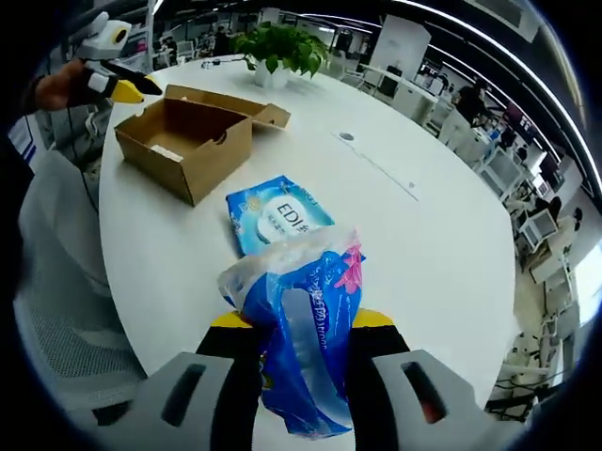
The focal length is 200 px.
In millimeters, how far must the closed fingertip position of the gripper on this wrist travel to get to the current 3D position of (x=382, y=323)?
56

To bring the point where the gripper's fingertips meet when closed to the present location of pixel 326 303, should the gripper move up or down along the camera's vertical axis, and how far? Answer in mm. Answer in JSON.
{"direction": "up", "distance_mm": 23}

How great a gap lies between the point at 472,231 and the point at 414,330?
0.360 meters

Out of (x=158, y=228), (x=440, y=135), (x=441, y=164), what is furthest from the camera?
(x=440, y=135)

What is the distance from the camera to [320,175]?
372mm

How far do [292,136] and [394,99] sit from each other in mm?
2974

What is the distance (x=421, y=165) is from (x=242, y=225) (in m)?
0.536

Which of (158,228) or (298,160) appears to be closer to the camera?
(158,228)

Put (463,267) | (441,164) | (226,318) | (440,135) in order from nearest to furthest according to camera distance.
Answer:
(226,318), (463,267), (441,164), (440,135)

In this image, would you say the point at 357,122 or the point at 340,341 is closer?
the point at 340,341

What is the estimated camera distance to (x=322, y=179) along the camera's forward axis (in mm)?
365

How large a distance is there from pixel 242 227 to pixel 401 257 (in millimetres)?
250

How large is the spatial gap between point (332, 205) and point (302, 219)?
0.094 meters

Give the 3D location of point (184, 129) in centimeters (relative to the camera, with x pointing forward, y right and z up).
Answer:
(37.9, -28.2, 22.5)

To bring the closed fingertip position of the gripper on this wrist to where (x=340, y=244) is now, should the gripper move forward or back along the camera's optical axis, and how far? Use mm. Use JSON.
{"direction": "back", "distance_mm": 32}

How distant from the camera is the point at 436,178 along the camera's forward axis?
0.481 meters

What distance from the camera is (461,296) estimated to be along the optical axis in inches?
10.53

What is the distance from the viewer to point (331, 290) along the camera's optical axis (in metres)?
0.078

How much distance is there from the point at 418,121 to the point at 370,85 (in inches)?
62.24

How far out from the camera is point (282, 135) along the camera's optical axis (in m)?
0.436

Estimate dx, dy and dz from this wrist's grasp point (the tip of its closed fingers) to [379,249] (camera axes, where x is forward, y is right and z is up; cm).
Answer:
(16.9, 11.2, 1.2)

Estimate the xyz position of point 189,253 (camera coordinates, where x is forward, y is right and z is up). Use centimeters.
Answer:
(23.5, -15.2, -4.2)

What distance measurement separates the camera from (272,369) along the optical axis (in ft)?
0.206

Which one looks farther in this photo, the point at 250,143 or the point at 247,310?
the point at 250,143

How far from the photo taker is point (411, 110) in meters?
2.297

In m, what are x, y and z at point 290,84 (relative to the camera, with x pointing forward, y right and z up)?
(0.723, -0.052, 0.612)

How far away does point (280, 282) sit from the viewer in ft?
0.253
